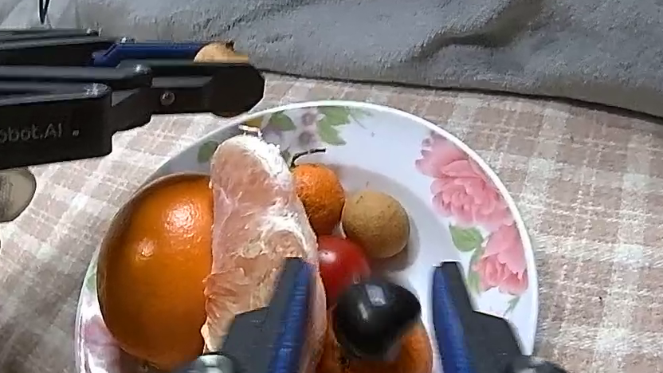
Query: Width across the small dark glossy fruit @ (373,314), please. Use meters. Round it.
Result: The small dark glossy fruit @ (373,314): about 0.02 meters.
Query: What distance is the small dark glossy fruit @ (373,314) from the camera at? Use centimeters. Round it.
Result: The depth is 12 centimeters.
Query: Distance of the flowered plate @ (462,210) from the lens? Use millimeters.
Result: 180 millimeters.
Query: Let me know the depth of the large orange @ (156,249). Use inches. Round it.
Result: Depth: 6 inches.
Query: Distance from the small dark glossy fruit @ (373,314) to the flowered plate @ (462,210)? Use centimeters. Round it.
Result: Close to 7 centimeters.
